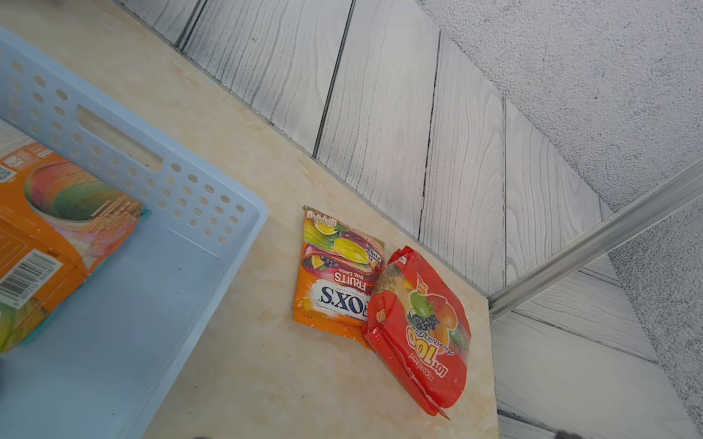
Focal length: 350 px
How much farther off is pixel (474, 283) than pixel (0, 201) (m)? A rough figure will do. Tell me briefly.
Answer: Roughly 0.38 m.
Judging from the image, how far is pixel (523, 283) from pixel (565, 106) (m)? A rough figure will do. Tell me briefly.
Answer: I get 0.29 m.
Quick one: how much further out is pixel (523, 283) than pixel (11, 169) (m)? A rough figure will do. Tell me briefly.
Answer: Around 0.33 m, I think.
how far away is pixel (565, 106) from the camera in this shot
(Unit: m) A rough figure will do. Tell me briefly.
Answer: Somewhere near 0.46 m.
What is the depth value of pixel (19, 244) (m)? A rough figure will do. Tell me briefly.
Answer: That's 0.26 m.
